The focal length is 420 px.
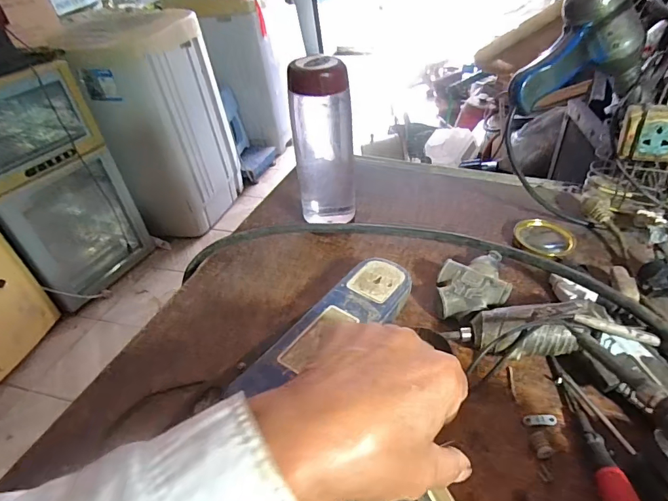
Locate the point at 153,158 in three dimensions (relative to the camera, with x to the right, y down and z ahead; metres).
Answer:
(-0.656, -0.338, 1.603)

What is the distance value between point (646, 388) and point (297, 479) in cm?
18.0

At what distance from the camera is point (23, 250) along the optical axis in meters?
1.291

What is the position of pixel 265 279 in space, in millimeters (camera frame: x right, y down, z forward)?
(-73, 31, 461)

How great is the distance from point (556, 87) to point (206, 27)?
1.451m

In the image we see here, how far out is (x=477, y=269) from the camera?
16.05 inches

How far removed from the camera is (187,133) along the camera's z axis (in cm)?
166.3

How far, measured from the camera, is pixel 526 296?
42.1cm

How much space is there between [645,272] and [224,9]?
1.974m

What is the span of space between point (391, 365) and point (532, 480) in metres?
0.168

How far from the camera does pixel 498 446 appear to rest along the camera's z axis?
30.9 centimetres

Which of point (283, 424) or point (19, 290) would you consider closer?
point (283, 424)

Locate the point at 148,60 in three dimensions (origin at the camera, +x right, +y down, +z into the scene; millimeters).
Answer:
(-600, -620, 1429)

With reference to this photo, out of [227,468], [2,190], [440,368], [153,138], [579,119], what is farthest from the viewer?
[153,138]

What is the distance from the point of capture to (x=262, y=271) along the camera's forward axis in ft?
1.543

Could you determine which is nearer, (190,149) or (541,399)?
(541,399)

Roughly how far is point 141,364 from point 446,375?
291 millimetres

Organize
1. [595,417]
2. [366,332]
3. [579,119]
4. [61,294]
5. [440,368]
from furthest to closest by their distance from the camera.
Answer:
[61,294], [579,119], [595,417], [366,332], [440,368]

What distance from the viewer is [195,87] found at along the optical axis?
1676mm

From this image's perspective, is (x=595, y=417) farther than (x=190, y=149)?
No

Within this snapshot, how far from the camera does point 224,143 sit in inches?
75.18

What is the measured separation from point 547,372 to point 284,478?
0.271 m

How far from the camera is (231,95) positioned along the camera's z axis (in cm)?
207.2
